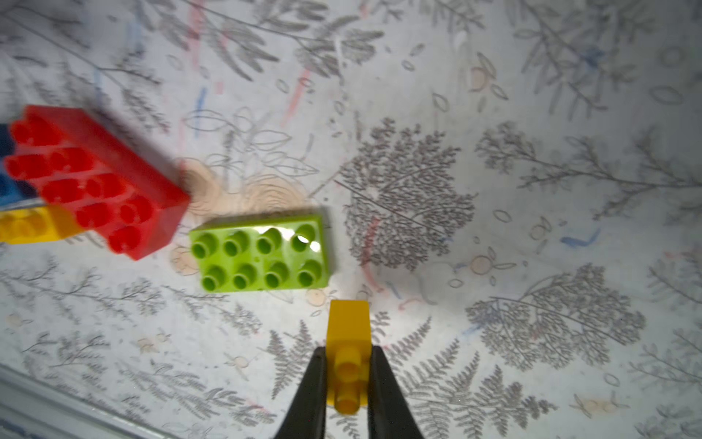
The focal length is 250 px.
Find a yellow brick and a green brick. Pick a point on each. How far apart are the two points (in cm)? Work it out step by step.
Yellow brick: at (349, 346), depth ≈ 8.3 cm
Green brick: at (269, 253), depth ≈ 10.8 cm
Offset in the image plane ≈ 4.4 cm
Depth offset = 10.8 − 8.3 = 2.5 cm
Distance = √(offset in the image plane² + depth offset²) = √(4.4² + 2.5²) = 5.1 cm
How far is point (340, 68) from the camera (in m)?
0.10
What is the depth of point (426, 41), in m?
0.09
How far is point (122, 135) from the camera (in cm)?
11.7
